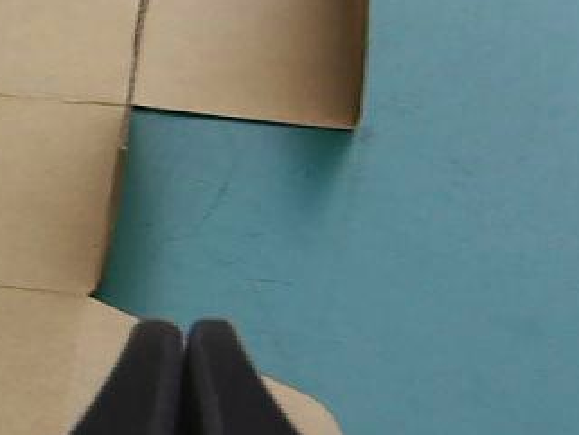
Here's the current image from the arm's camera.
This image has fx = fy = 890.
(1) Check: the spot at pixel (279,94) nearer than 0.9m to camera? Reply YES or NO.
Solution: YES
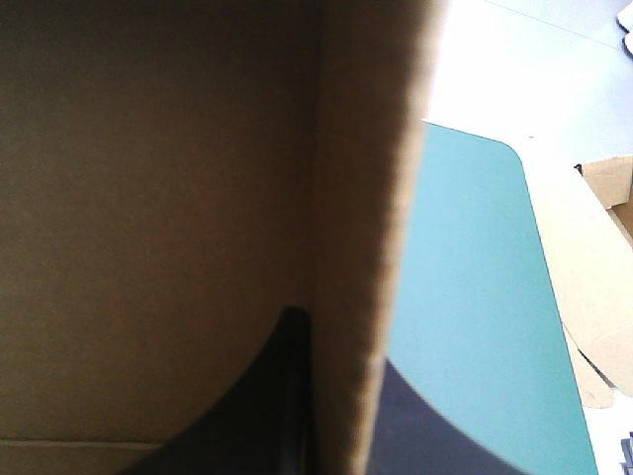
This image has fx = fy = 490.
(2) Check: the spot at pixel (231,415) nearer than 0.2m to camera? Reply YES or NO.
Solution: YES
